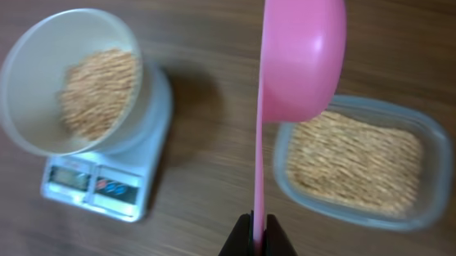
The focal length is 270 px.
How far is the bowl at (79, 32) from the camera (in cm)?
31.5
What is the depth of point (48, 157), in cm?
39.1
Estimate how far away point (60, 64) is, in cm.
34.2
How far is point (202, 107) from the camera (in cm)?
37.1
